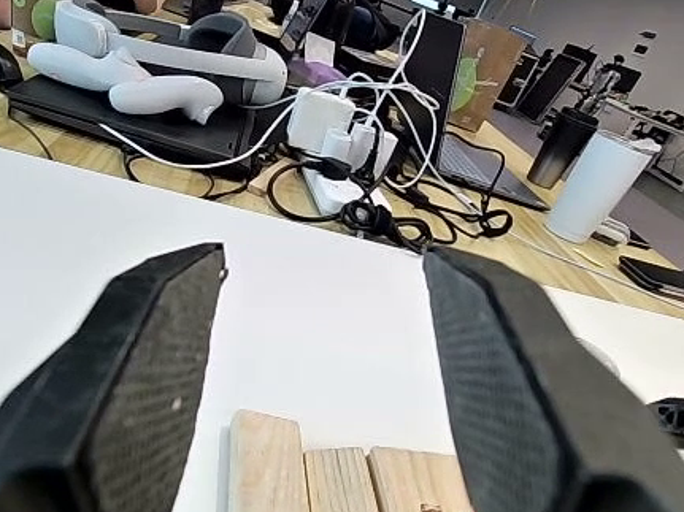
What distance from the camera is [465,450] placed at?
0.079 meters

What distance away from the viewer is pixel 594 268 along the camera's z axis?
0.733 m

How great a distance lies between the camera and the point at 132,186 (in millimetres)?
438

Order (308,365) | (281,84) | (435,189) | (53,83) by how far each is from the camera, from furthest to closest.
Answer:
(435,189) → (281,84) → (53,83) → (308,365)

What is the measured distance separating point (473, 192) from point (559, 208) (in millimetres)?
140

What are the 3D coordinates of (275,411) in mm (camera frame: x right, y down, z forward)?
(-40, 93, 289)

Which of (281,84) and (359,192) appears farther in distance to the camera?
(281,84)

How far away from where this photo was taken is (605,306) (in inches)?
23.99

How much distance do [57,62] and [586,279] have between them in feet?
2.348

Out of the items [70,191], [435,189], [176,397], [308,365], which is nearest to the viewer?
[176,397]

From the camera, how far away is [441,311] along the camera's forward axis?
9.1 centimetres

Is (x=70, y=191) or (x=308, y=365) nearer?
(x=308, y=365)

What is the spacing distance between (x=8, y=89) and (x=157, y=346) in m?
0.550

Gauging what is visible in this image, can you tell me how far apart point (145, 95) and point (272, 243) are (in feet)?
0.760

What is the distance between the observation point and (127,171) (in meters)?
0.471

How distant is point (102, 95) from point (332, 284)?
354mm

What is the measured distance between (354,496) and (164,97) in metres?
0.462

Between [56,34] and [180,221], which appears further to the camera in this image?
[56,34]

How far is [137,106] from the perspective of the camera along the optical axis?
0.516m

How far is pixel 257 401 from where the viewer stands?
290 millimetres

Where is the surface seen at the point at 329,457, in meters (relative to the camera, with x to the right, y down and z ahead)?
(-0.007, 0.105, 0.252)

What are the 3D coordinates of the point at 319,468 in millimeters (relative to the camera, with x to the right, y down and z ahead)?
(-11, 107, 245)

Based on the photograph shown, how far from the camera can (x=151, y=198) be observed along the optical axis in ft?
1.426
